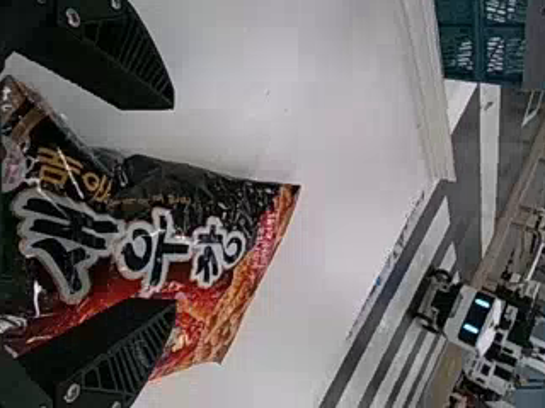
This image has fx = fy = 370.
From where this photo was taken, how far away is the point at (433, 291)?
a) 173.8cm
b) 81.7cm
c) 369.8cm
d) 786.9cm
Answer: c
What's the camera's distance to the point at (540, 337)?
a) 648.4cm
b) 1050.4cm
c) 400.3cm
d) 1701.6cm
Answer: b
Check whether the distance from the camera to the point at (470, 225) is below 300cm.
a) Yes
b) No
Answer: b
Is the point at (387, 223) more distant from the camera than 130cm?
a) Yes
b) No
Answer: b
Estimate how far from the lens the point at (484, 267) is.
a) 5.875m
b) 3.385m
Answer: a
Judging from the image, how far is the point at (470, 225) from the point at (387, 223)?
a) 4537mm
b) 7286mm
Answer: a
